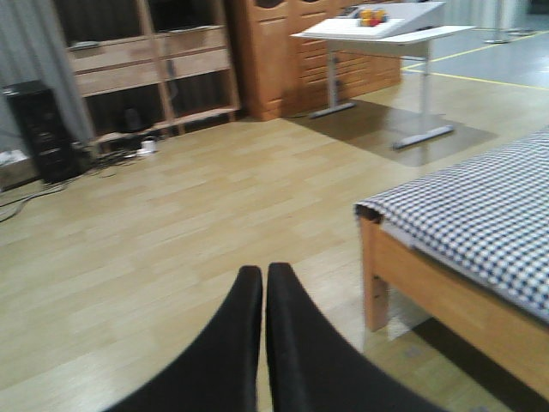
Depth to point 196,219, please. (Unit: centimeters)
The depth is 213.2 cm.
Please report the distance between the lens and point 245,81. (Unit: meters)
Looks like 3.571 m.
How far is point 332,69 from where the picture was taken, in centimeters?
Estimated at 340.4 cm.
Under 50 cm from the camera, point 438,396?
no
